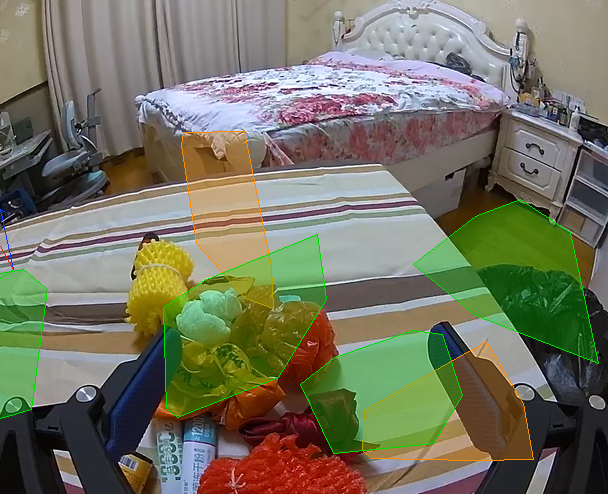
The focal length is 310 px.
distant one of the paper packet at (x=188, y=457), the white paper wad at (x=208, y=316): The white paper wad
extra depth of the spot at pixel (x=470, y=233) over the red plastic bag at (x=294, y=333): 116 centimetres
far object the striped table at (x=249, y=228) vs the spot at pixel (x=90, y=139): The spot at pixel (x=90, y=139)
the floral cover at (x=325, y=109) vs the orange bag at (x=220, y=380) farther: The floral cover
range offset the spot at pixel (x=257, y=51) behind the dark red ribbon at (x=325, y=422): 251 centimetres
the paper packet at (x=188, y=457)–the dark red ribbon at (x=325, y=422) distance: 8 centimetres
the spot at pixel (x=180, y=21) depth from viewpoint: 203 centimetres
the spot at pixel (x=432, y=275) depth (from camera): 26 centimetres
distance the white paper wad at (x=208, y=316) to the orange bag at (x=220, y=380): 4 centimetres
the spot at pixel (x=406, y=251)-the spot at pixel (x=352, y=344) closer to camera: The spot at pixel (x=352, y=344)
